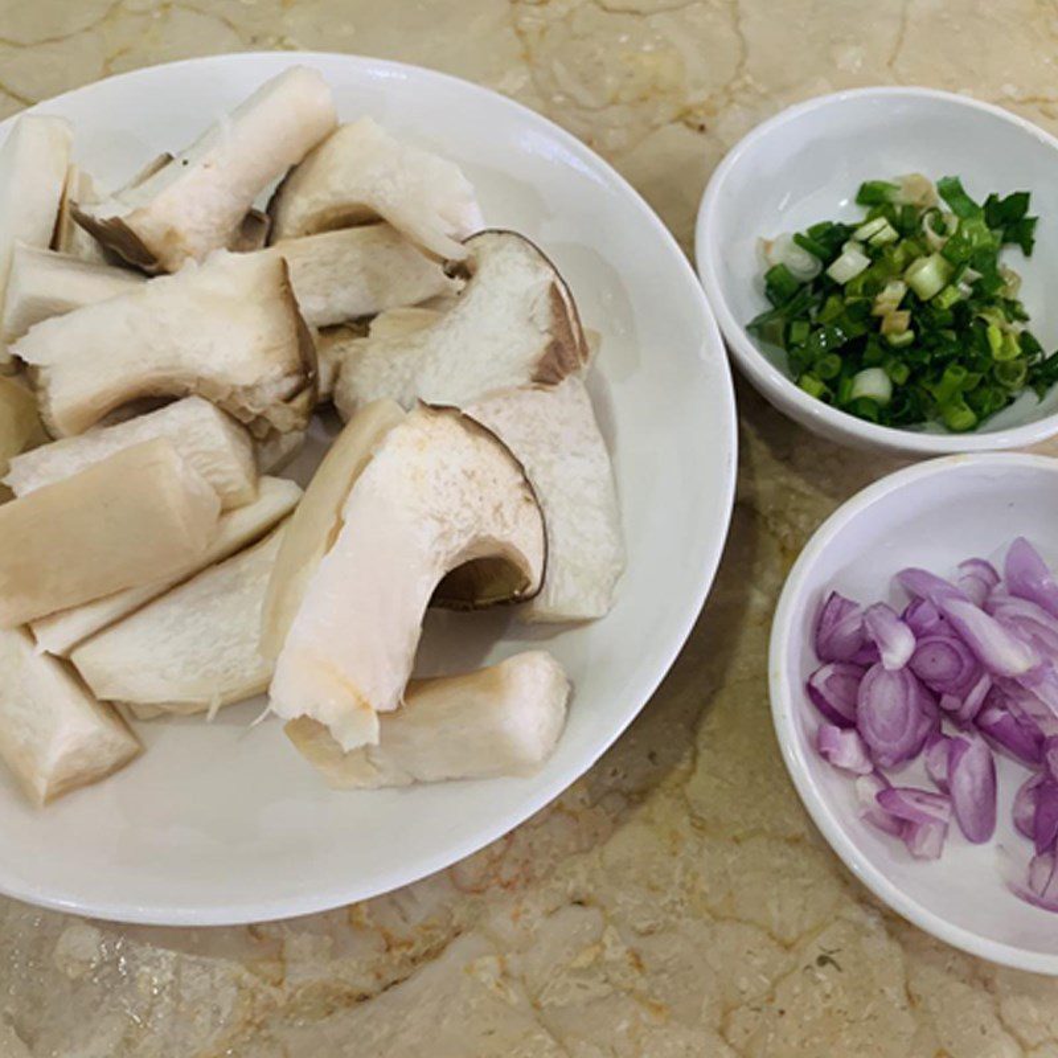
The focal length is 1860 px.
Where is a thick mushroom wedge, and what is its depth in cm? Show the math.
Location: (402, 568)
Endpoints: (294, 718), (492, 435)
Span in the image = √((492 - 294)² + (718 - 435)²) = 345 px
Real span ≈ 7.8 cm
Depth = focal length · real span / span in the image = 1860 · 7.8 / 345 = 42.1 cm
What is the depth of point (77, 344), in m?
0.456
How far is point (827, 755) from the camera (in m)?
0.463
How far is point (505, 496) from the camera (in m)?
0.442
